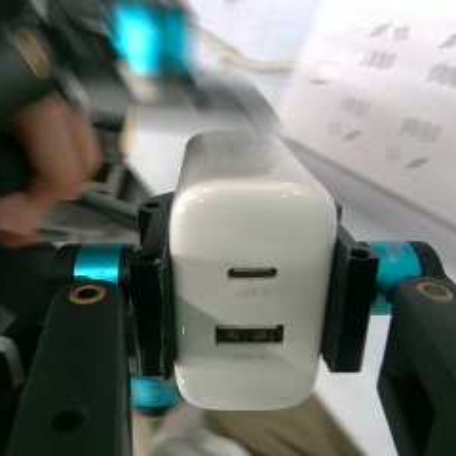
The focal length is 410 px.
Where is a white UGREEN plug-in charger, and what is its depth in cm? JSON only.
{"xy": [253, 213], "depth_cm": 8.0}
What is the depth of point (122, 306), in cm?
7.2
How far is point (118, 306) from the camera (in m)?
0.07
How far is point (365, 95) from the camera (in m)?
0.22
